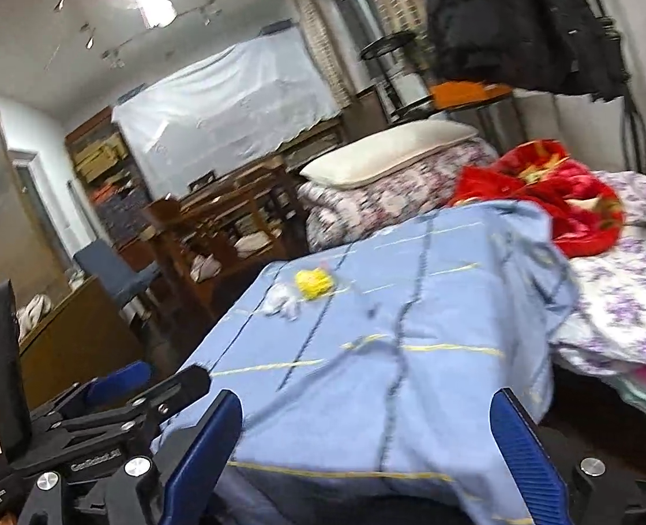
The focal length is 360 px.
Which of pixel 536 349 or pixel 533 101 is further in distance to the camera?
pixel 533 101

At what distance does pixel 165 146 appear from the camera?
3.03 metres

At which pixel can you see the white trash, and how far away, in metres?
[282,303], 0.563 metres

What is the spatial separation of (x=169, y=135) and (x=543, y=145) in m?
3.12

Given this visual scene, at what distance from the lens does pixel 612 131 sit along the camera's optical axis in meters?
0.98

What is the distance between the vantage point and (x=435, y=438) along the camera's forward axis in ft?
0.78

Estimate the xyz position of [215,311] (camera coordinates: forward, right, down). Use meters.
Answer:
(1.495, -0.473, 0.203)

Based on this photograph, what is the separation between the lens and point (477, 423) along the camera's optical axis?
0.23m

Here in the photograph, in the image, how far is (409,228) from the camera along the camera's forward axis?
25.89 inches

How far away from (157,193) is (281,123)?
4.455 ft

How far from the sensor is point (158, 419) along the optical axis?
5.82 inches

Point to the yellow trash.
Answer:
[314,284]

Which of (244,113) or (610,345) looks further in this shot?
(244,113)

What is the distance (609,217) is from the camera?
0.67 meters

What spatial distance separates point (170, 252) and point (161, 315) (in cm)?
168.7

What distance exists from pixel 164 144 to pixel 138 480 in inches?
138.24

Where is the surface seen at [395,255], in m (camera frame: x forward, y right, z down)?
(0.573, 0.119, -0.012)

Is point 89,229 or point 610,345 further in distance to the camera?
point 89,229

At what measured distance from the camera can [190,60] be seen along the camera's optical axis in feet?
9.90
